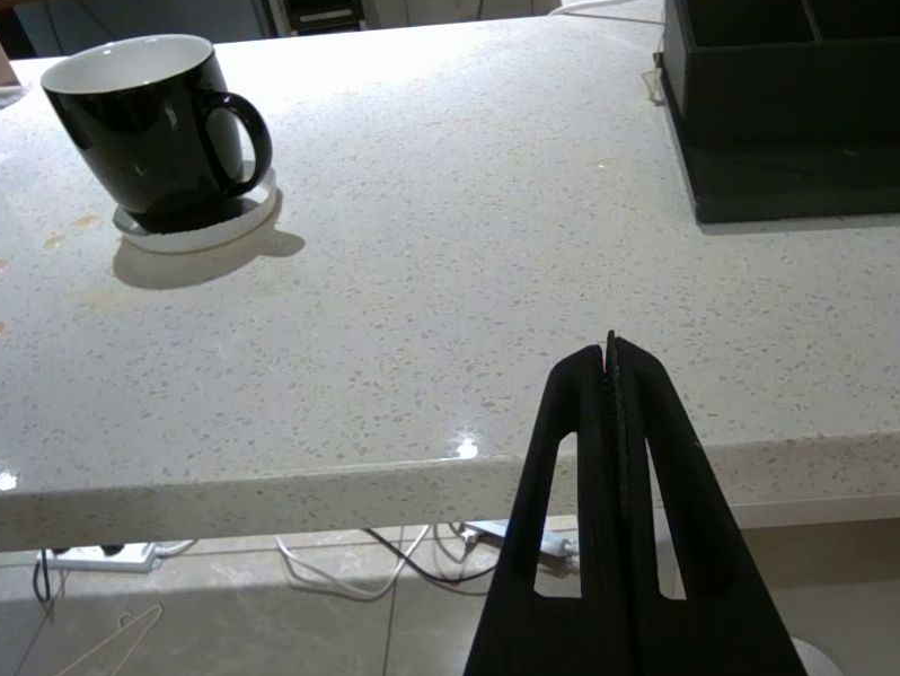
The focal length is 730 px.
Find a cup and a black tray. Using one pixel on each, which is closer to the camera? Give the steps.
Cup: at (140, 95), depth ≈ 37.0 cm
Black tray: at (821, 187), depth ≈ 41.8 cm
Comparison: 37.0 < 41.8
Closer to the camera: cup
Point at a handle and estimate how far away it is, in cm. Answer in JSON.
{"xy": [220, 101], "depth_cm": 40.7}
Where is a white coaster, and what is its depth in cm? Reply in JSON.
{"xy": [259, 199], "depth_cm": 42.4}
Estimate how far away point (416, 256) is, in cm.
38.4
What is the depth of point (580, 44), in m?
0.566
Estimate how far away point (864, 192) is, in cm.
39.4
